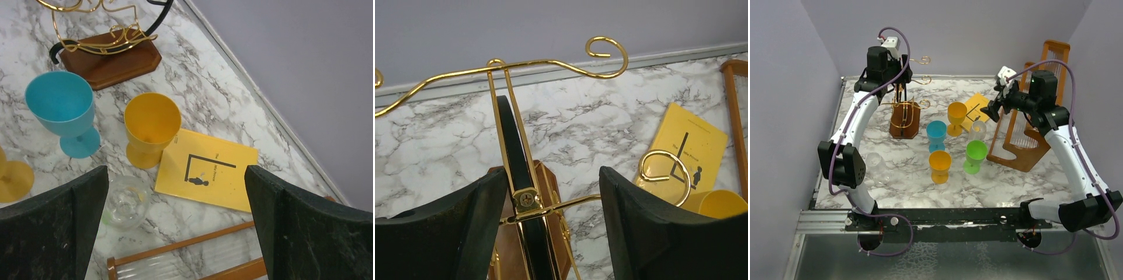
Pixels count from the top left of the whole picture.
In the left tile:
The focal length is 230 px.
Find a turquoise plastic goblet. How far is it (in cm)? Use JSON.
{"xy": [58, 108], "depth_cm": 36.4}
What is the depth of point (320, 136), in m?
0.557
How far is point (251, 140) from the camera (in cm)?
56.2
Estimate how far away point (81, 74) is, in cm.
49.4
